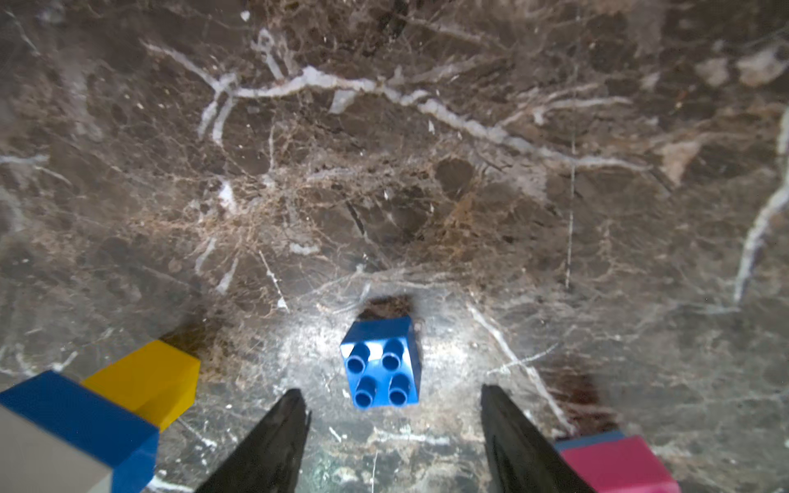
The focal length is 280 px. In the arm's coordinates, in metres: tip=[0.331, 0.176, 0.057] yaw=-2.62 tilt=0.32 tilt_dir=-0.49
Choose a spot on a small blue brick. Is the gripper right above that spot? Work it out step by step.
Small blue brick: pixel (382, 362)
Going straight down, the gripper lands at: (405, 355)
Offset right in the picture ≈ -0.010 m
Offset up in the picture ≈ -0.003 m
Picture right, in the arm's axes = (cos(yaw), sin(yaw)) = (cos(-2.62), sin(-2.62)) = (-0.867, -0.498)
Picture up, in the arm's axes = (-sin(yaw), cos(yaw)) = (0.498, -0.867)
Move = offset right × picture right + offset up × picture up = -0.010 × (-0.867, -0.498) + (-0.003) × (0.498, -0.867) = (0.007, 0.008) m
Goal = tip + move = (0.331, 0.176) + (0.007, 0.008) = (0.338, 0.184) m
Distance to move = √(0.007² + 0.008²) = 0.011 m
Lined up (within 0.02 m)? 0.011 < 0.02, so yes
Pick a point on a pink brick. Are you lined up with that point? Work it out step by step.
Pink brick: pixel (614, 463)
Going straight down, the gripper lands at: (405, 355)
Offset right in the picture ≈ 0.083 m
Offset up in the picture ≈ -0.030 m
Picture right, in the arm's axes = (cos(yaw), sin(yaw)) = (cos(-2.62), sin(-2.62)) = (-0.867, -0.498)
Picture up, in the arm's axes = (-sin(yaw), cos(yaw)) = (0.498, -0.867)
Move = offset right × picture right + offset up × picture up = 0.083 × (-0.867, -0.498) + (-0.030) × (0.498, -0.867) = (-0.087, -0.015) m
Goal = tip + move = (0.331, 0.176) + (-0.087, -0.015) = (0.244, 0.161) m
Distance to move = √((-0.087)² + (-0.015)²) = 0.088 m
Lined up (within 0.02 m)? 0.088 ≥ 0.02, so no
